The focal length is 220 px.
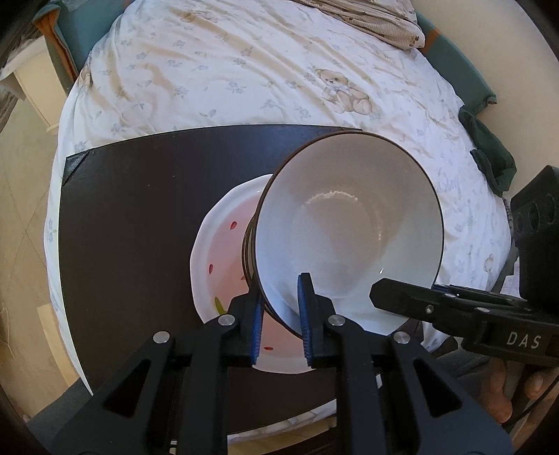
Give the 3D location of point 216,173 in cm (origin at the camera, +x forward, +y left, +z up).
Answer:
(24.6, 7.7, 6.2)

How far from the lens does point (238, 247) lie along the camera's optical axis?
8.30 inches

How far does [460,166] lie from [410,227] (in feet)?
1.801

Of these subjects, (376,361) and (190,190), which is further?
(190,190)

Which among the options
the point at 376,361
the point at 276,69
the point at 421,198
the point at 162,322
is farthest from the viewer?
the point at 276,69

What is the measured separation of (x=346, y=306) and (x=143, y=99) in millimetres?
367

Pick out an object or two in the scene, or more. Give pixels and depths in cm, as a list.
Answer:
- bear-print bedcover (244, 70): 30.7 cm
- top bowl (349, 224): 13.5 cm
- pink plate (223, 252): 19.9 cm
- dark board (139, 217): 20.4 cm

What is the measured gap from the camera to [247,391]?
0.190 m

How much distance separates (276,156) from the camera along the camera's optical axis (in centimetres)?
27.6

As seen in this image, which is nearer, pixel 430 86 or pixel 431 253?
pixel 431 253

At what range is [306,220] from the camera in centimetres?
13.2

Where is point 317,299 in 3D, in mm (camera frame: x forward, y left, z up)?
(90, -16, -33)

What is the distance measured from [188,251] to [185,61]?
33.4 centimetres

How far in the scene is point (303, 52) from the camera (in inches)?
14.27

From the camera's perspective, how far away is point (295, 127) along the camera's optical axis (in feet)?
0.985

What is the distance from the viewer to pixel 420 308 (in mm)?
93

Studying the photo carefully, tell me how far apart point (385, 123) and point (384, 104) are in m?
0.065

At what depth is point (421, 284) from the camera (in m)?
0.115
